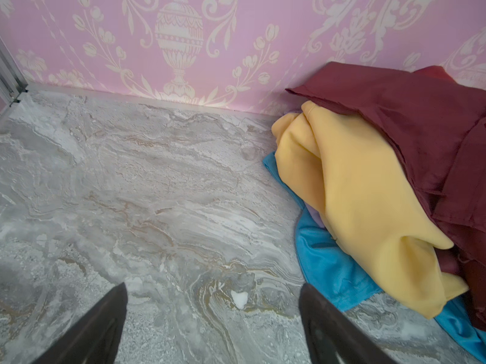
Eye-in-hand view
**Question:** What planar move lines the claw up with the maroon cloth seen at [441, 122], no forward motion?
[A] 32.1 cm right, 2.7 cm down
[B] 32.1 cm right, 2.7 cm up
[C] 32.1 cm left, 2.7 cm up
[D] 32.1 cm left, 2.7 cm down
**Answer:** B

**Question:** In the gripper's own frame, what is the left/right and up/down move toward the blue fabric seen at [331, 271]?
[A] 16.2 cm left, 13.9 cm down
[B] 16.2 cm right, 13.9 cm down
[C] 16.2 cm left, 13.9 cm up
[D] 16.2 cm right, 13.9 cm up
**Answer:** B

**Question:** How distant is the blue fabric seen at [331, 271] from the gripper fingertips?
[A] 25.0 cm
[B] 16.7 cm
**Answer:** A

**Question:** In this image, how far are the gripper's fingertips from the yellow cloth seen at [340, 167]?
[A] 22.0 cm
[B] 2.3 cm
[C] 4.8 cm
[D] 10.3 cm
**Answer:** A

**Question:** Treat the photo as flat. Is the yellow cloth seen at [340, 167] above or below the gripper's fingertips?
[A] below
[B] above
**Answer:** B

